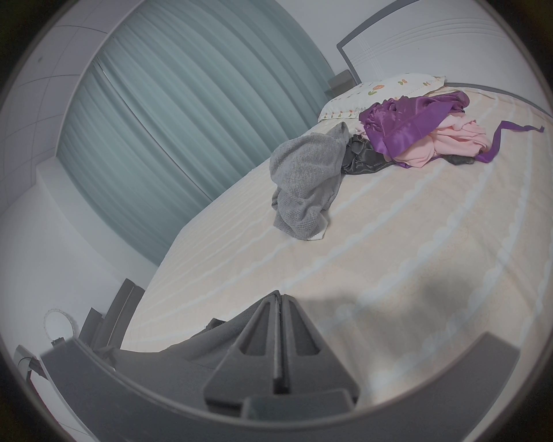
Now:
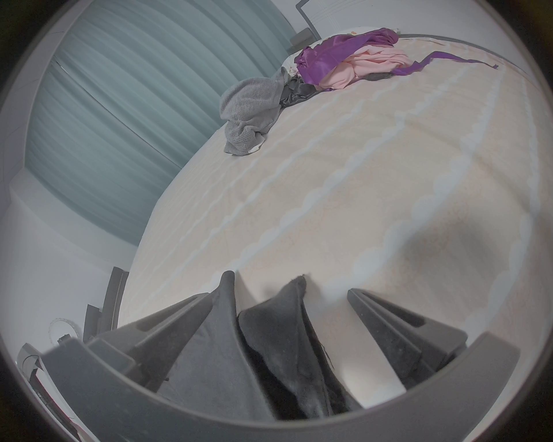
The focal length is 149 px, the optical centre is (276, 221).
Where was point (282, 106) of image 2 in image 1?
[342, 173]
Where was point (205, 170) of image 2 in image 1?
[242, 229]
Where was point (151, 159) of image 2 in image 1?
[182, 186]
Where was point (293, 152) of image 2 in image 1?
[381, 276]
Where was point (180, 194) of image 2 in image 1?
[210, 244]
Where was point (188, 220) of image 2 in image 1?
[222, 299]
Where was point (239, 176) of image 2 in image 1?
[298, 277]
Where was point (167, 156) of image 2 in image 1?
[198, 186]
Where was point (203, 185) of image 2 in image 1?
[241, 254]
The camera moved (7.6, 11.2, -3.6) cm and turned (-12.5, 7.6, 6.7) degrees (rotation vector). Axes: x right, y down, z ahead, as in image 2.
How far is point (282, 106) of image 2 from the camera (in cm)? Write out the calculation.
In image 1: (342, 173)
Lens distortion: too large to triangulate
Estimated depth ≈ 33.7 cm
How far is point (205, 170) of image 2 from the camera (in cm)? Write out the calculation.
In image 1: (242, 229)
Lens distortion: too large to triangulate
Estimated depth ≈ 45.2 cm
